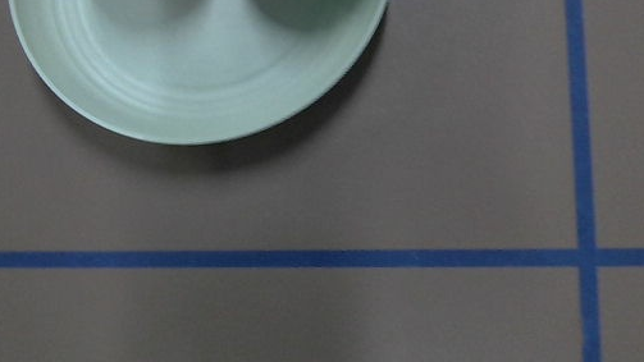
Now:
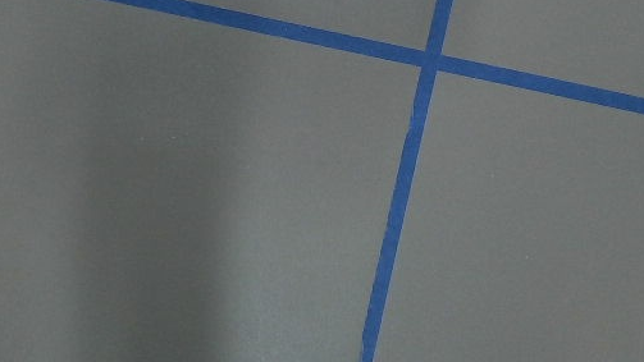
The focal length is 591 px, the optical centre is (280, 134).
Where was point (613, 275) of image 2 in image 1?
out of view
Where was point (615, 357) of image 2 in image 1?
out of view
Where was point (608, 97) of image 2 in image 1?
out of view
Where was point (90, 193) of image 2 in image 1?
out of view
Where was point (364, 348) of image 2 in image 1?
out of view
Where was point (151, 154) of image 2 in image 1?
out of view
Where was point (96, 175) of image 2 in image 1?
out of view
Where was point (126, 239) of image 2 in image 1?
out of view
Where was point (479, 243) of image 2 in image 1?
out of view
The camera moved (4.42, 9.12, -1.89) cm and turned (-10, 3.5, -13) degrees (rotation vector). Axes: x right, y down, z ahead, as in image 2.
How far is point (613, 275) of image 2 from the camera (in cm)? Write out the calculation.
In image 1: out of view, so can't triangulate
Depth ≈ 37.7 cm
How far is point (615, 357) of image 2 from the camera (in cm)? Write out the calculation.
In image 1: out of view, so can't triangulate
Depth ≈ 37.9 cm
